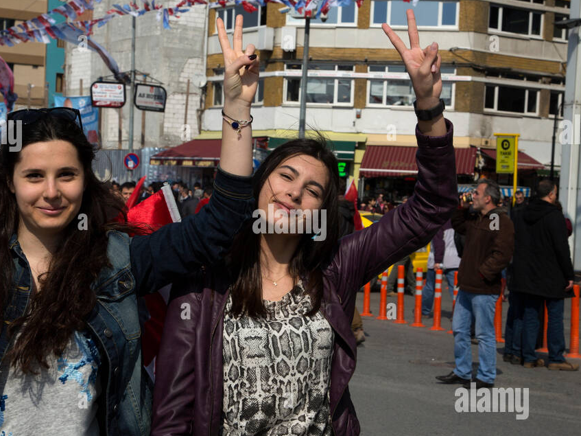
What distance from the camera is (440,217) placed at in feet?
9.92

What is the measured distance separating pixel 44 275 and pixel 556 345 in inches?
361

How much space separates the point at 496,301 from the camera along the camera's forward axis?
995 cm

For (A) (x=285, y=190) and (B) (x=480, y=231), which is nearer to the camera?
(A) (x=285, y=190)

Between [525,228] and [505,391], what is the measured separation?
2.53 metres

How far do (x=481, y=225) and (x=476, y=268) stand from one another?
656 mm

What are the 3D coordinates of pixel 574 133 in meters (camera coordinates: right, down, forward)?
(6.07, -1.80, 20.53)

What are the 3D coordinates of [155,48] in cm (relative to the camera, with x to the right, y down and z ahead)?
(-679, -851, 4845)

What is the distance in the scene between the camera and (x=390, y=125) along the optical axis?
136 ft

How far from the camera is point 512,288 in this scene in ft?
36.0

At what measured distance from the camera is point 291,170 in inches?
111

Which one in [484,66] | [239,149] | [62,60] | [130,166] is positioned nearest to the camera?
[239,149]

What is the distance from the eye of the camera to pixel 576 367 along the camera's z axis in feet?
36.0

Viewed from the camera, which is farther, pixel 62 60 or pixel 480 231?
pixel 62 60

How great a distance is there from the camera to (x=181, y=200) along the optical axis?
2483 centimetres

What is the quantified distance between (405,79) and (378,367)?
3181cm

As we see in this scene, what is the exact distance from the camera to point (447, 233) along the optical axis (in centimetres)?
1480

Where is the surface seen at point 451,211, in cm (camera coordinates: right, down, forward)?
(51, -2, 302)

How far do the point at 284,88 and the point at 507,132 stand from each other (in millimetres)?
9995

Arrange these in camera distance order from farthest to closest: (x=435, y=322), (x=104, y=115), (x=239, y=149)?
1. (x=104, y=115)
2. (x=435, y=322)
3. (x=239, y=149)

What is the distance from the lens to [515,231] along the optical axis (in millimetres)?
11216

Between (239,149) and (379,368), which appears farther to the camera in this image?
(379,368)

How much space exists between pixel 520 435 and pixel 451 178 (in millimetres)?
5045
